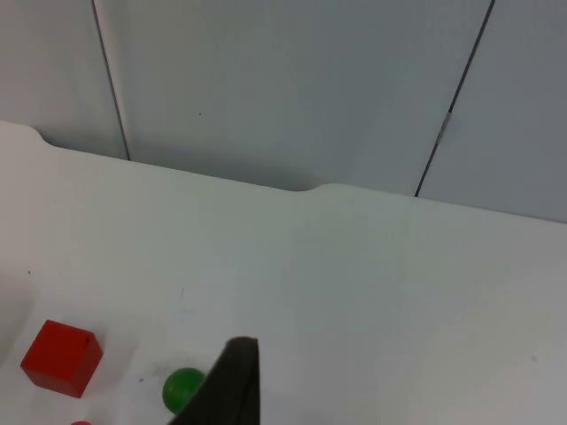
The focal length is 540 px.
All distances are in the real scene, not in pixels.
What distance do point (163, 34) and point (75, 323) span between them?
326 millimetres

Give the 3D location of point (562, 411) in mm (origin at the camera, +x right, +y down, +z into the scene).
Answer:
(285, 187, 556)

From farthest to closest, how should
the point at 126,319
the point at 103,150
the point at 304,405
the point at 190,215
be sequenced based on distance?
the point at 103,150 > the point at 190,215 > the point at 126,319 > the point at 304,405

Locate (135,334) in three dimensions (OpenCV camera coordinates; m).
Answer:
(-0.156, 0.112, 0.574)

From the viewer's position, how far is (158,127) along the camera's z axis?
716mm

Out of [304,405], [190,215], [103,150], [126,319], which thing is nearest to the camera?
[304,405]

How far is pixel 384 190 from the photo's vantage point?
733 mm

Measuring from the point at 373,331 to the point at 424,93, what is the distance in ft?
0.877

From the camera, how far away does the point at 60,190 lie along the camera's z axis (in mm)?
692

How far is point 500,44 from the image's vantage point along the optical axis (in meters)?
0.530

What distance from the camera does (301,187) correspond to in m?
0.758

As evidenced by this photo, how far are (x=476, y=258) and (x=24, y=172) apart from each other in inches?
23.10

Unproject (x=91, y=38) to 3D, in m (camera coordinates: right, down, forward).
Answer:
(-0.217, -0.216, 0.618)

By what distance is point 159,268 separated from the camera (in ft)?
2.061

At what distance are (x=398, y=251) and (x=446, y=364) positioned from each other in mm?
151

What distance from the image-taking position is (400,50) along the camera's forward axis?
0.554 metres

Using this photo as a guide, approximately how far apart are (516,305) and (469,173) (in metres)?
0.170

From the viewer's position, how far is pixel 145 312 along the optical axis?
1.938ft

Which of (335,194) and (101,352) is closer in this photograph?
(101,352)

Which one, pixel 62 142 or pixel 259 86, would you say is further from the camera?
pixel 62 142

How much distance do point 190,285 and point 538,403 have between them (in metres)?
0.389

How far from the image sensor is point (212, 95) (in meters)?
0.652

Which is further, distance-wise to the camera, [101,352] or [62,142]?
[62,142]
